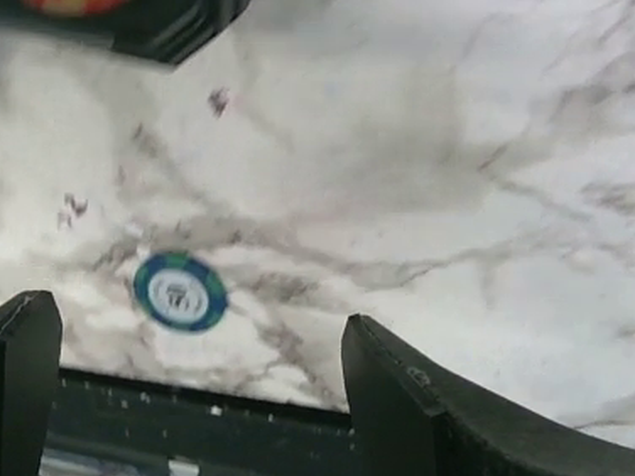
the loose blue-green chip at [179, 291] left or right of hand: Left
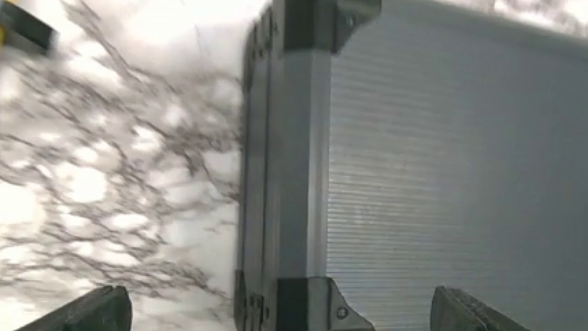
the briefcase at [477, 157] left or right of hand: Right
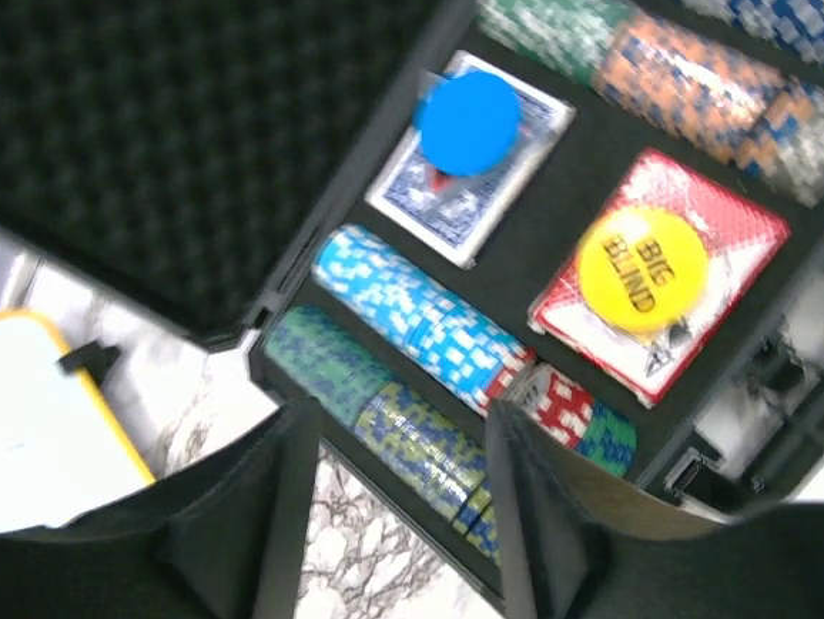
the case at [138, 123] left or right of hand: Left
